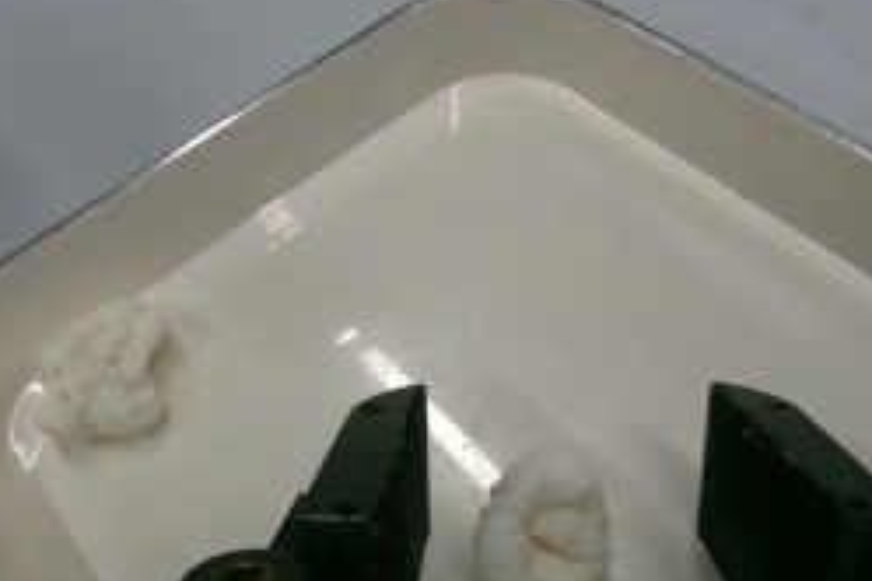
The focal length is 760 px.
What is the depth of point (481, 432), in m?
0.126
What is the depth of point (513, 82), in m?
0.168
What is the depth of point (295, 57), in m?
0.186
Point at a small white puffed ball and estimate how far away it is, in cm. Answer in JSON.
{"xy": [103, 404], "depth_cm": 12.6}
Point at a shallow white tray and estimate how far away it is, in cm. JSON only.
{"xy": [523, 218], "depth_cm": 14.9}
